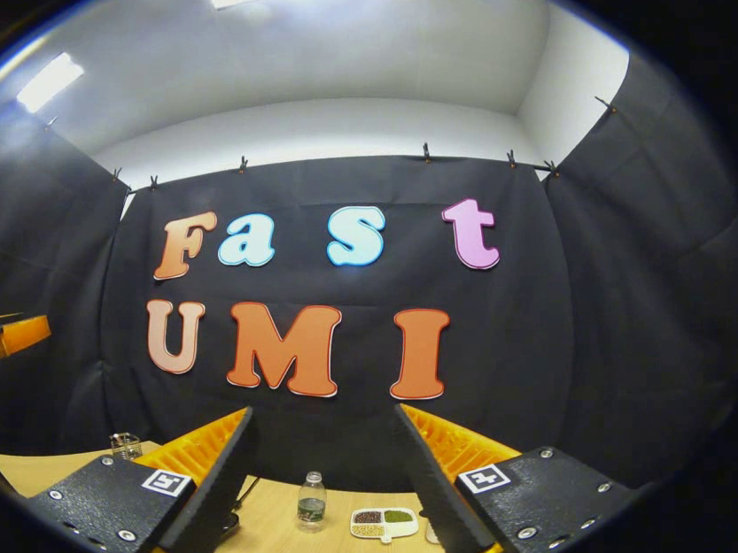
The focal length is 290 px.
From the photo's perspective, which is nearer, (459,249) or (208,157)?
(459,249)

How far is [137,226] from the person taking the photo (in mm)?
923

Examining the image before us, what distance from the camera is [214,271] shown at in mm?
826

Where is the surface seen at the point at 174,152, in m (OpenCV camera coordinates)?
(-1.572, -1.234, 1.756)

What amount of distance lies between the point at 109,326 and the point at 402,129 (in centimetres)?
215.2

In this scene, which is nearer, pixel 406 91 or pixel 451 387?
pixel 451 387

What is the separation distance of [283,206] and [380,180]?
329mm

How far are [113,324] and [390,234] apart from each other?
1156mm

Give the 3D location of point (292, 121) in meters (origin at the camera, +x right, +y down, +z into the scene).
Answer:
(-0.517, -1.338, 1.782)

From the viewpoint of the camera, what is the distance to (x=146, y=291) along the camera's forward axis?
2.745 ft

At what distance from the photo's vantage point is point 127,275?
2.830 ft

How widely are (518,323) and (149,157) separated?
290.3cm

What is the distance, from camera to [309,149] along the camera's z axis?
170.2 cm

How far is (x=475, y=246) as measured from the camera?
2.598 feet

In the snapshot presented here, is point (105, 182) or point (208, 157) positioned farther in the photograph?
point (208, 157)

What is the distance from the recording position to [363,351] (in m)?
0.726

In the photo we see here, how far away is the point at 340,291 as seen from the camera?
0.765m
